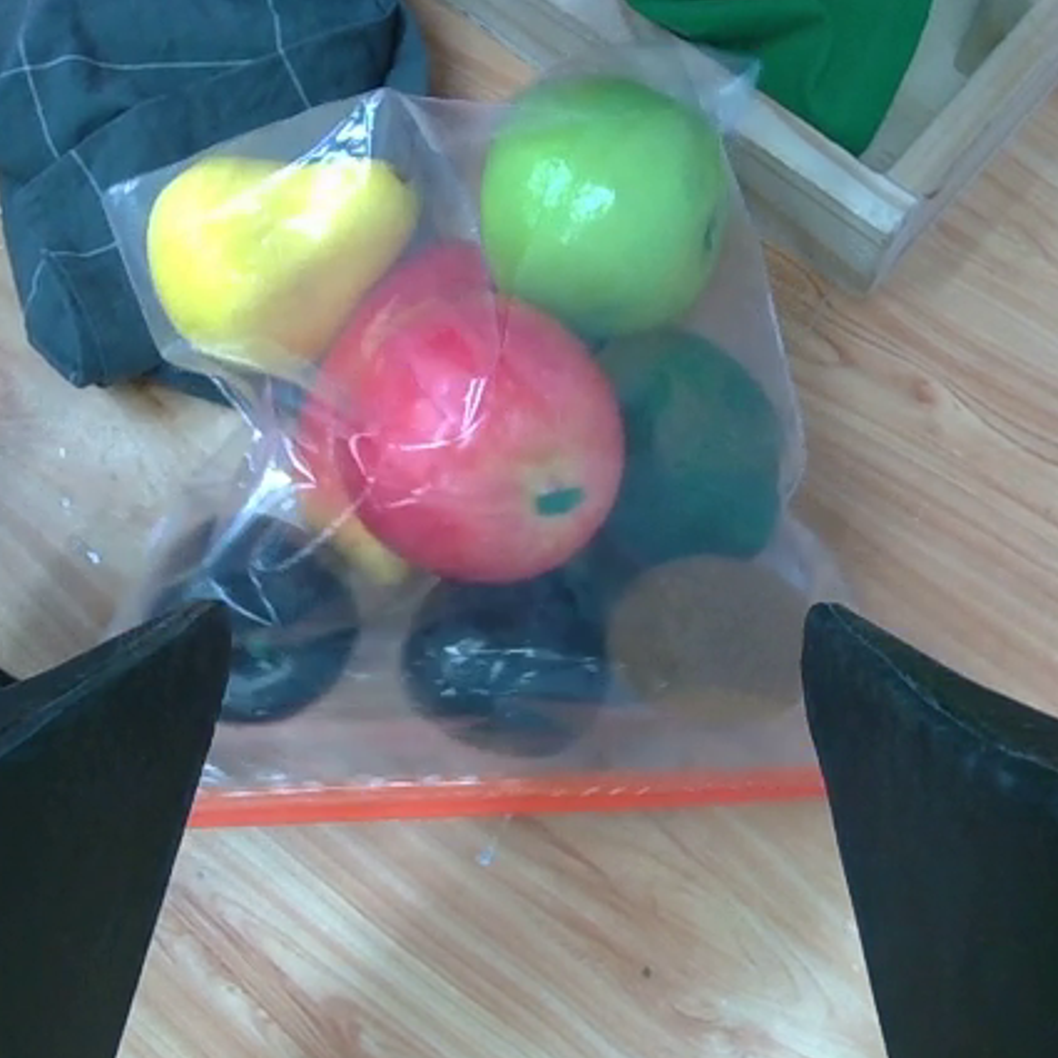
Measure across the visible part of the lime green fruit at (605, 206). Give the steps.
Physical size ≈ 7.1 cm
Opposite edges: (481, 206), (728, 206)
Size in the image = 728 - 481 = 247 px
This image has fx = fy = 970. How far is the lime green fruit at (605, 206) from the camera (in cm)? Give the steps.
Depth = focal length * physical size / size in the image = 970 * 7.1 / 247 = 27.9 cm
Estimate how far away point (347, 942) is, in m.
0.33
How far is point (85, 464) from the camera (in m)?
0.38
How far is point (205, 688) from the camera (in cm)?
14.3
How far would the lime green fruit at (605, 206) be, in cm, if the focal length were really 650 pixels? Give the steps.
Depth = focal length * physical size / size in the image = 650 * 7.1 / 247 = 18.7 cm
